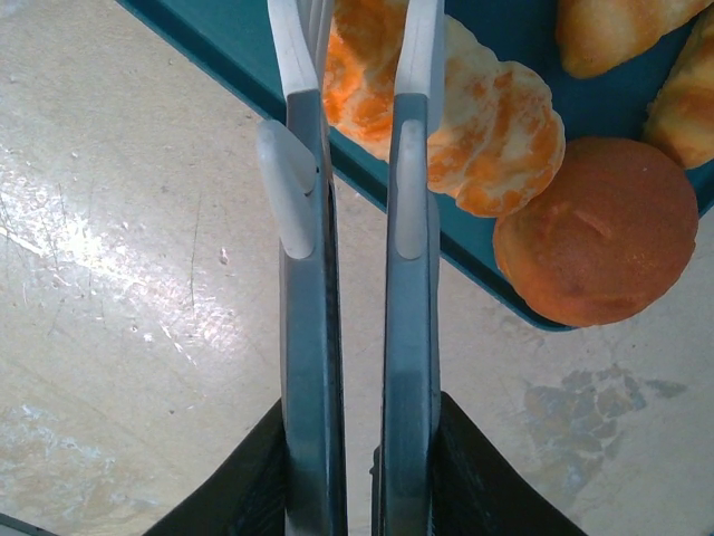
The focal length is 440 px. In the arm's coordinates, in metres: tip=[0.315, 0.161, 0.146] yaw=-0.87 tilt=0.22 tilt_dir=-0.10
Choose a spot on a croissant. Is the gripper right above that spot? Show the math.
Croissant: at (497, 147)
Spot straight below the gripper: (363, 414)
Gap right in the image ≈ 0.066 m
Gap up in the image ≈ 0.049 m
Image right, in the arm's axes = (cos(yaw), sin(yaw)) = (cos(-0.87), sin(-0.87)) = (0.645, -0.764)
Image up, in the arm's axes = (-sin(yaw), cos(yaw)) = (0.764, 0.645)
Move = gap right × image right + gap up × image up = 0.066 × (0.645, -0.764) + 0.049 × (0.764, 0.645) = (0.080, -0.019) m
Target = tip + move = (0.315, 0.161) + (0.080, -0.019) = (0.395, 0.142) m
Length of the move = √(0.080² + (-0.019)²) = 0.082 m
Lined up (within 0.02 m)? 0.082 ≥ 0.02, so no
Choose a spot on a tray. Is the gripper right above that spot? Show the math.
Tray: at (224, 36)
Spot straight below the gripper: (363, 414)
Gap right in the image ≈ -0.038 m
Gap up in the image ≈ 0.095 m
Image right, in the arm's axes = (cos(yaw), sin(yaw)) = (cos(-0.87), sin(-0.87)) = (0.645, -0.764)
Image up, in the arm's axes = (-sin(yaw), cos(yaw)) = (0.764, 0.645)
Move = gap right × image right + gap up × image up = -0.038 × (0.645, -0.764) + 0.095 × (0.764, 0.645) = (0.048, 0.090) m
Target = tip + move = (0.315, 0.161) + (0.048, 0.090) = (0.363, 0.251) m
Length of the move = √(0.048² + 0.090²) = 0.102 m
Lined up (within 0.02 m)? 0.102 ≥ 0.02, so no
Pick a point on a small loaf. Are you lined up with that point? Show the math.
Small loaf: at (681, 123)
Spot straight below the gripper: (363, 414)
Gap right in the image ≈ 0.167 m
Gap up in the image ≈ 0.057 m
Image right, in the arm's axes = (cos(yaw), sin(yaw)) = (cos(-0.87), sin(-0.87)) = (0.645, -0.764)
Image up, in the arm's axes = (-sin(yaw), cos(yaw)) = (0.764, 0.645)
Move = gap right × image right + gap up × image up = 0.167 × (0.645, -0.764) + 0.057 × (0.764, 0.645) = (0.151, -0.091) m
Target = tip + move = (0.315, 0.161) + (0.151, -0.091) = (0.466, 0.070) m
Length of the move = √(0.151² + (-0.091)²) = 0.176 m
Lined up (within 0.02 m)? 0.176 ≥ 0.02, so no
